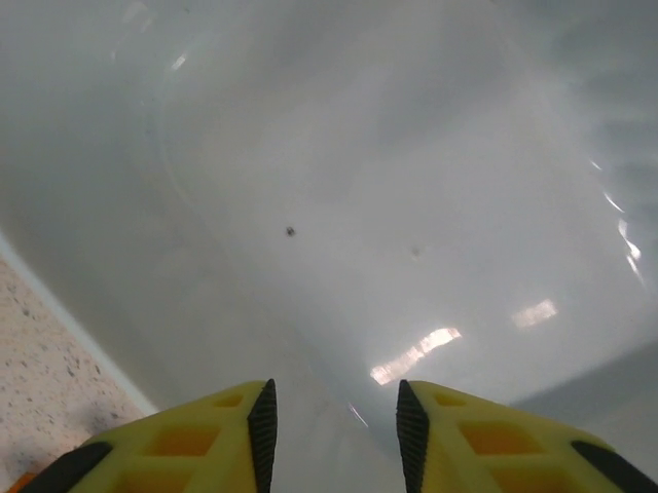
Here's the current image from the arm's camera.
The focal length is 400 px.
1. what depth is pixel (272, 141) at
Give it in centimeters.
Pixel (272, 141) lies at roughly 15.0 centimeters from the camera.
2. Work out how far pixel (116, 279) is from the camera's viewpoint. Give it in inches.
Pixel (116, 279) appears at a camera distance of 5.1 inches.
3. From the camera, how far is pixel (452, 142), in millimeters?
Along the camera's viewing axis, pixel (452, 142) is 142 millimeters out.
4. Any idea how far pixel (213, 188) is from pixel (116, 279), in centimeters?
Measured point to point, pixel (213, 188) and pixel (116, 279) are 5.0 centimeters apart.
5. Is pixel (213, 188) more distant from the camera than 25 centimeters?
no
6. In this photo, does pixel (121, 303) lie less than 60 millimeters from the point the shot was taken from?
no
